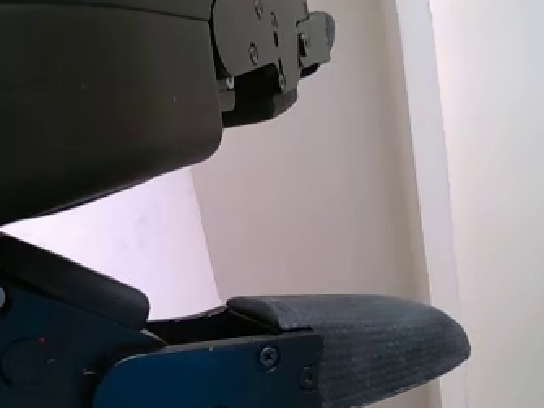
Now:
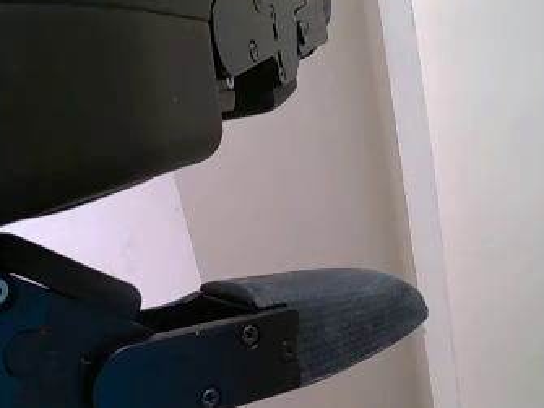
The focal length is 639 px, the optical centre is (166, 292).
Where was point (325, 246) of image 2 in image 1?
[336, 234]
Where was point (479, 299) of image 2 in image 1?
[489, 293]
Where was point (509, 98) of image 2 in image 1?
[523, 91]
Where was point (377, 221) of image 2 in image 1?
[388, 210]
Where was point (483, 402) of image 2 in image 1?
[490, 396]
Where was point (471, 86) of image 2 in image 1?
[486, 79]
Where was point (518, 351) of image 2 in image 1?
[527, 346]
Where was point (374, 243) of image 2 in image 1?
[384, 232]
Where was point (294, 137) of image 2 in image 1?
[308, 124]
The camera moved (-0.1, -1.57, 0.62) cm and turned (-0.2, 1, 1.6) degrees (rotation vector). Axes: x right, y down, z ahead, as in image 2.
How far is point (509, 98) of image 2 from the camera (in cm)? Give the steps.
Match in image 1: (523, 91)
Lens distortion: small
Without the rotation = (523, 91) rotated by (0.2, -1, -1.6) degrees = (503, 81)
Disparity in y = 81 - 98 = -17 px
Pixels from centre = 81 - 292 = -211 px
Depth = (focal length * move down - pixels from centre * move ahead) / disparity = (639 * (-1.57) - (-211) * 0.62) / (-17) = (-1003.23 - (-130.82)) / (-17) = -872.41 / (-17) = 51.3 cm
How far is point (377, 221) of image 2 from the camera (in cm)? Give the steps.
Match in image 1: (388, 210)
Lens distortion: small
Without the rotation = (388, 210) rotated by (0.2, -1, -1.6) degrees = (373, 202)
Disparity in y = 202 - 221 = -19 px
Pixels from centre = 202 - 292 = -90 px
Depth = (focal length * move down - pixels from centre * move ahead) / disparity = (639 * (-1.57) - (-90) * 0.62) / (-19) = (-1003.23 - (-55.8)) / (-19) = -947.43 / (-19) = 49.9 cm
